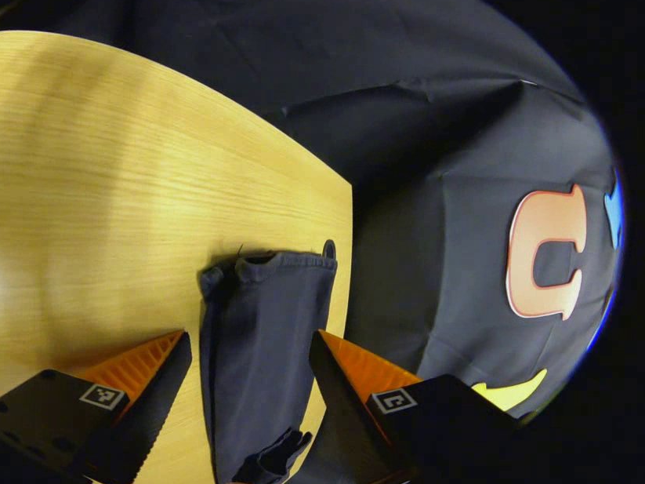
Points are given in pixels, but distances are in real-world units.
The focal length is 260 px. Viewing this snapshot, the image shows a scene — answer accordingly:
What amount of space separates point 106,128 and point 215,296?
0.152m

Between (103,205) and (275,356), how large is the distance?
8.90 inches

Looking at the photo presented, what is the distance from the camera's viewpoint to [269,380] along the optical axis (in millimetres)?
229

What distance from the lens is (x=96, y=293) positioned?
8.8cm

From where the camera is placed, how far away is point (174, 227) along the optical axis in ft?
0.455

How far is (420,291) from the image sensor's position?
44.8cm

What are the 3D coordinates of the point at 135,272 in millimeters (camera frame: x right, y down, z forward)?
(-105, 21, 113)

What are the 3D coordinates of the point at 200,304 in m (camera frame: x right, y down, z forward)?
(-0.087, 0.053, 0.162)

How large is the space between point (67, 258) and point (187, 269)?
0.276 feet

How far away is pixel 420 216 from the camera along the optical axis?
45.2cm

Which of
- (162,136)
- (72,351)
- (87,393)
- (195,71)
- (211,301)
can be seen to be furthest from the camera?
(195,71)

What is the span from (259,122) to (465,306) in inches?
18.57

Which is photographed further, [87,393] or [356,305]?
[356,305]

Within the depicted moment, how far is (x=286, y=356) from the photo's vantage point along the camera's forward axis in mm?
255

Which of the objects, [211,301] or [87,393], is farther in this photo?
[211,301]

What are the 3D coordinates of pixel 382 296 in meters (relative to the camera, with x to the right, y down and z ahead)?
(0.123, 0.122, 0.483)

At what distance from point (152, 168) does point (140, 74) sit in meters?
0.078

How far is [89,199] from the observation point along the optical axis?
83 millimetres

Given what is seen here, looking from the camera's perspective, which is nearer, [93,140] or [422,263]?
[93,140]

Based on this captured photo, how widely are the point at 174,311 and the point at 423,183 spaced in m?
0.470

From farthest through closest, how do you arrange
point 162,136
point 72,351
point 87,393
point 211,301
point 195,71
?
point 195,71 > point 211,301 > point 162,136 > point 72,351 > point 87,393

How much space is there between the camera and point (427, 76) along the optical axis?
0.404 metres

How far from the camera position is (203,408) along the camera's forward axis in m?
0.161
